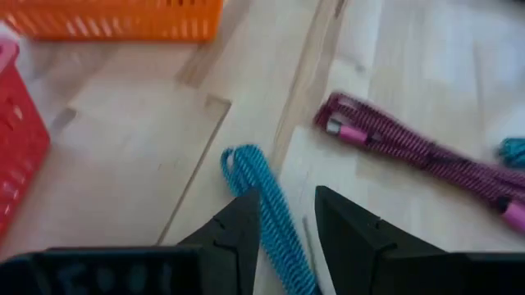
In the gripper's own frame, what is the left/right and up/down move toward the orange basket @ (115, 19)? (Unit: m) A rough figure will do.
left by 0.10 and up by 0.08
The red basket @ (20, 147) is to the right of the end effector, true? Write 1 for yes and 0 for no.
0
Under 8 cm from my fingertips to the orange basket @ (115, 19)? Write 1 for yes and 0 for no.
0
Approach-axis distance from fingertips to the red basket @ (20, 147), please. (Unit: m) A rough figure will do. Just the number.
0.01
